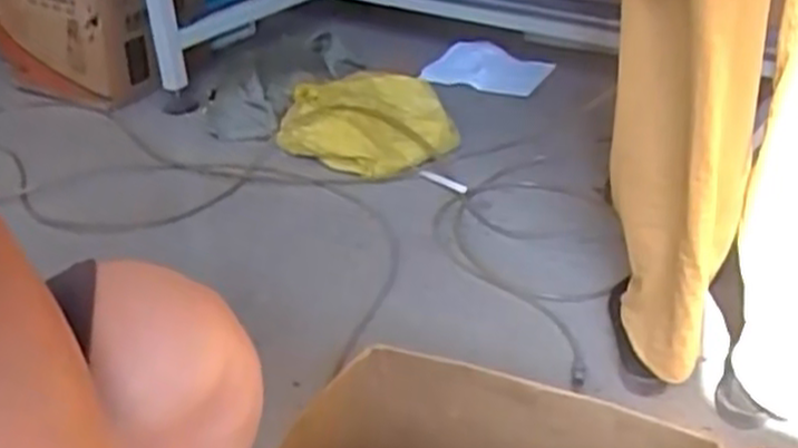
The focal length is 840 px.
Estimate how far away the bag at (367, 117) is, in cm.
167.4
